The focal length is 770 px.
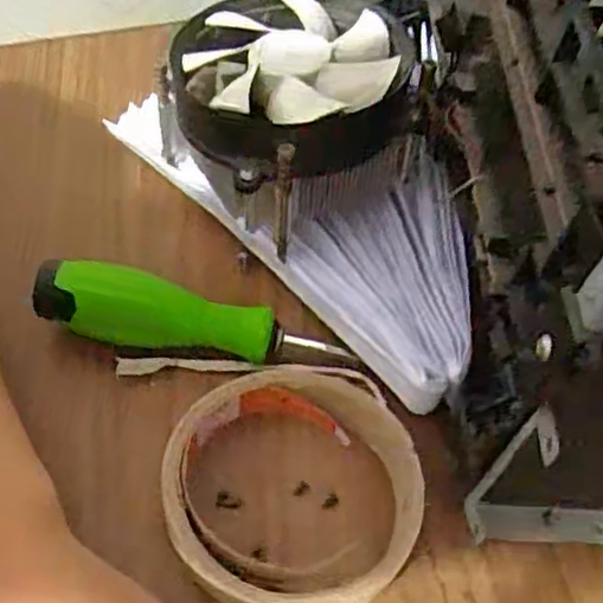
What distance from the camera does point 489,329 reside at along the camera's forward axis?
29.1cm

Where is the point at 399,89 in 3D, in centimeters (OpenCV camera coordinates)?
(3.4, -7.7, 29.1)

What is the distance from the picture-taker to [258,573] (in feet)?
0.813

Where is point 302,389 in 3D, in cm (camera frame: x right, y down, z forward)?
(-0.1, 3.3, 28.8)

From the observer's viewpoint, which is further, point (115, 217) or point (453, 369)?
point (115, 217)

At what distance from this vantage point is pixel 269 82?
30.0 cm

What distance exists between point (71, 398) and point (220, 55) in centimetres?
14.9

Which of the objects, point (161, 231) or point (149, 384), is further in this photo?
point (161, 231)

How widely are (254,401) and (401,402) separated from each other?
5.5 cm

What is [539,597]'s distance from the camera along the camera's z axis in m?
0.272

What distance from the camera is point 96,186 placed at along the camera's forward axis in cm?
36.7

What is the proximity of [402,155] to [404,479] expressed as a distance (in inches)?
5.08

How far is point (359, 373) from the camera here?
1.015ft

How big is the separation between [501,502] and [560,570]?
3.0cm

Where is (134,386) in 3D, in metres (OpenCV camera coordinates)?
(-0.067, 0.034, 0.299)

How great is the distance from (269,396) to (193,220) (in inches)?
4.23

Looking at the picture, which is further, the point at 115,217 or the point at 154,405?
the point at 115,217

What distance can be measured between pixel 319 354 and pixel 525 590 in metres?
0.110

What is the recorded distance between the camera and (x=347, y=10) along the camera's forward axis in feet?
1.123

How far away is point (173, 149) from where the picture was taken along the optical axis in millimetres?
346

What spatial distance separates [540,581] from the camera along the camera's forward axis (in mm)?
275
